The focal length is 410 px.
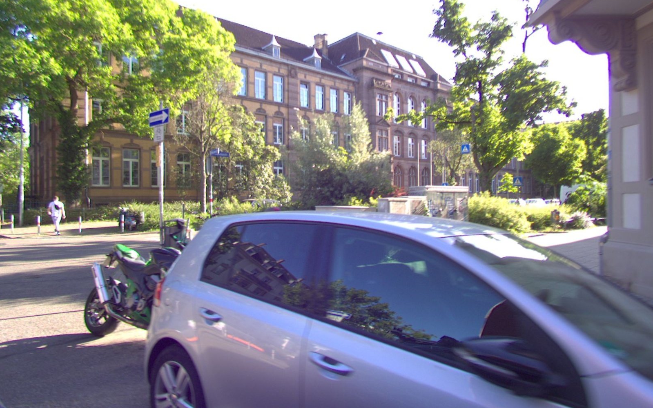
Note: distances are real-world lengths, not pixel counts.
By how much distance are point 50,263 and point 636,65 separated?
11841 mm

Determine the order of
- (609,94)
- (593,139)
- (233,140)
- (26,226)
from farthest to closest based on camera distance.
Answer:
(593,139) → (233,140) → (26,226) → (609,94)

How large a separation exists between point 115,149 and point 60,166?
6200mm

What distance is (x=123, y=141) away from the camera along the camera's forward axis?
31154 millimetres

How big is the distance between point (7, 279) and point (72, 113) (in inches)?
846

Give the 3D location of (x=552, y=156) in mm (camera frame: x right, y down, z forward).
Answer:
(15891, -3303, 29528)

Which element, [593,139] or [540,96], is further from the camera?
[593,139]

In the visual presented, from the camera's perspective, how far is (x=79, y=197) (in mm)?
26000

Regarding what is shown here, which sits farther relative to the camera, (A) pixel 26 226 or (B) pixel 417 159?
(B) pixel 417 159

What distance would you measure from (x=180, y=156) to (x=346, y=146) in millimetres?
28845

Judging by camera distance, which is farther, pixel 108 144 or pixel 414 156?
pixel 414 156

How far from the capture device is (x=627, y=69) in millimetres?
5939

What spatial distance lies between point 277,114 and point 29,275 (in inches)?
1374

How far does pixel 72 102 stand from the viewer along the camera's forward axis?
24896mm

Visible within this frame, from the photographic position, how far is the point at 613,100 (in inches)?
262

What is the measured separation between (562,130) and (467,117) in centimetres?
970

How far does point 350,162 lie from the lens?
1098cm

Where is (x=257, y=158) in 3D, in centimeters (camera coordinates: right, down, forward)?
(-583, -378, 3414)

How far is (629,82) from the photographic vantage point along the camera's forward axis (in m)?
6.02

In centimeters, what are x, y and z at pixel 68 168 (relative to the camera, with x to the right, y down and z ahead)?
(-1630, -218, 2490)

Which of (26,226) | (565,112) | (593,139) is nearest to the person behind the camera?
(565,112)

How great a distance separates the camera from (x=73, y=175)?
983 inches

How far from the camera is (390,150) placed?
10.7 meters
